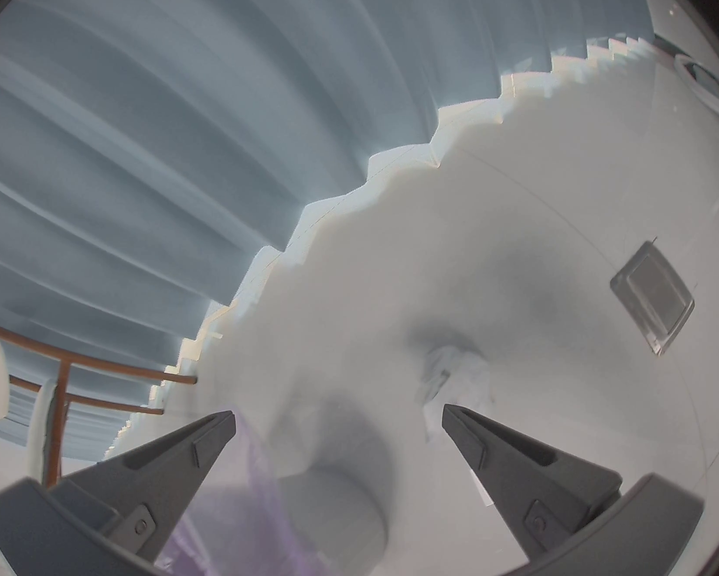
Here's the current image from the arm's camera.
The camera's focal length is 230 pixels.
Quick one: depth of the spot at pixel 148,377? Use a full sentence.
The image puts the spot at pixel 148,377 at a depth of 17.1 inches.

Report the point-to-point distance between the spot at pixel 471,374 and the spot at pixel 185,363. Use a full sentence.
The segment joining the spot at pixel 471,374 and the spot at pixel 185,363 has a length of 32.7 inches.

Need the farther of the spot at pixel 398,365 and the spot at pixel 185,363 from the camera. Use a full sentence.
Given the spot at pixel 398,365 and the spot at pixel 185,363, the farther one from the lens is the spot at pixel 185,363.

ok so the spot at pixel 471,374 and the spot at pixel 410,269, which one is further away from the camera in this shot
Use a full sentence.
In terms of distance to the camera, between the spot at pixel 471,374 and the spot at pixel 410,269 the larger belongs to the spot at pixel 410,269.

How long would a straight line from the spot at pixel 410,269 to the spot at pixel 398,365 be? Use a full sentence.
Going straight from the spot at pixel 410,269 to the spot at pixel 398,365 covers 6.0 inches.

